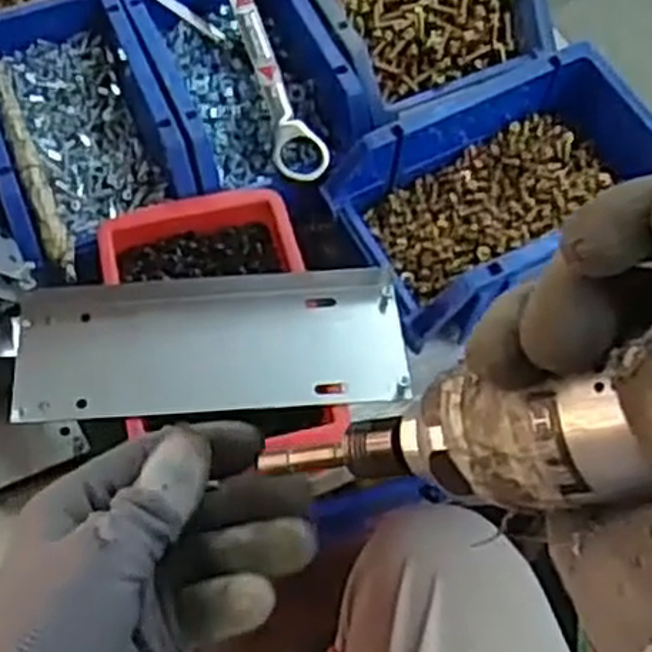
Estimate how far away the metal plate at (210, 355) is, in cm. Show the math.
Endpoints: (16, 357), (402, 334)
Physical size: about 18.3 cm
Apparent size = sqrt((402 - 16)^2 + (357 - 334)^2) = 387 px
Focal length: about 940 px
Depth = focal length * physical size / apparent size = 940 * 18.3 / 387 = 44.4 cm
